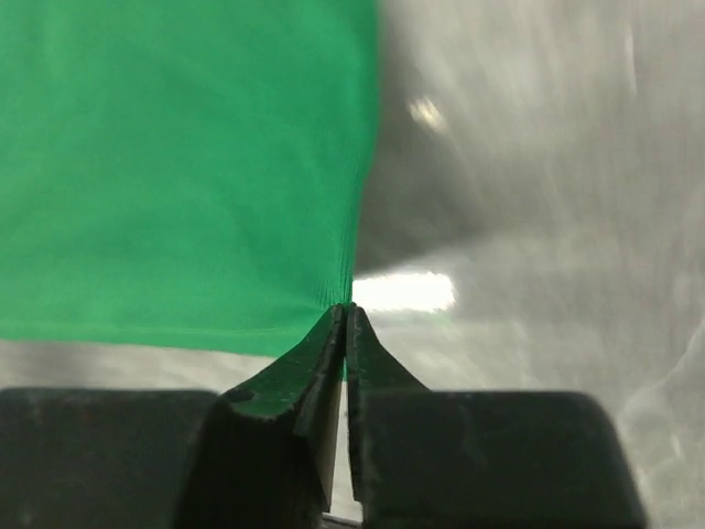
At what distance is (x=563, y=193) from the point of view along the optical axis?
0.717 feet

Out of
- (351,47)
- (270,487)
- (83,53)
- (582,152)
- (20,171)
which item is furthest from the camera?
(20,171)

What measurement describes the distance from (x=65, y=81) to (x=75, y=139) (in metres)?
0.039

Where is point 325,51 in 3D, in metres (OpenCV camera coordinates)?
(-0.020, -0.119, 0.242)

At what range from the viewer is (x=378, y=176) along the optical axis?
25.6cm

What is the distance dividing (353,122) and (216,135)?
9.2 cm

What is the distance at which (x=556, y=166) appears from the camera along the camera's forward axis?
0.217m

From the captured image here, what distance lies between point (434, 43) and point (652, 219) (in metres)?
0.141

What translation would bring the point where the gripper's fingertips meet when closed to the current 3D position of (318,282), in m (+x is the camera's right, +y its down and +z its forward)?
(-0.022, -0.005, 0.132)

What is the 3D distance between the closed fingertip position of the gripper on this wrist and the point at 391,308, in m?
0.124

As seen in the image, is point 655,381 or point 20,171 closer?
point 655,381

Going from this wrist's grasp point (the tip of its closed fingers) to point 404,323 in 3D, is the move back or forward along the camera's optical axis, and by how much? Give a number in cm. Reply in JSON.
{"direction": "forward", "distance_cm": 12.0}

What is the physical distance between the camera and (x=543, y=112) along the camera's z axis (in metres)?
0.215

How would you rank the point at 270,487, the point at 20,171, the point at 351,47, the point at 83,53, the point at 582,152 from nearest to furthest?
the point at 270,487
the point at 582,152
the point at 351,47
the point at 83,53
the point at 20,171

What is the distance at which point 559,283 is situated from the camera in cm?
22.8

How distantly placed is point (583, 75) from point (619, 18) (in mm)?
27

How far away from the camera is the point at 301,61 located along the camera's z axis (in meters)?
0.247

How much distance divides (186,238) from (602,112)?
0.265 meters

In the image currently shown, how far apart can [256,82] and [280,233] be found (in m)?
0.092

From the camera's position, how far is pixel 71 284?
0.348 meters

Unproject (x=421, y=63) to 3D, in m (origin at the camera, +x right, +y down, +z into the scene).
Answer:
(0.033, -0.108, 0.233)

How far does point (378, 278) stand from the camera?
10.62 inches

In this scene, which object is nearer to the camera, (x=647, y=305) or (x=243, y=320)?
(x=647, y=305)

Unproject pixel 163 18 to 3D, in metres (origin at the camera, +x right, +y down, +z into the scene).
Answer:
(-0.122, -0.151, 0.265)

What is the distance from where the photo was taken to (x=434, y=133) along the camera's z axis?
9.37 inches

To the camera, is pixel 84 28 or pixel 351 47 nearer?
pixel 351 47

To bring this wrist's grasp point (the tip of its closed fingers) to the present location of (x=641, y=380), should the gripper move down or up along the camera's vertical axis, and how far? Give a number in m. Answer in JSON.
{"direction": "down", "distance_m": 0.043}
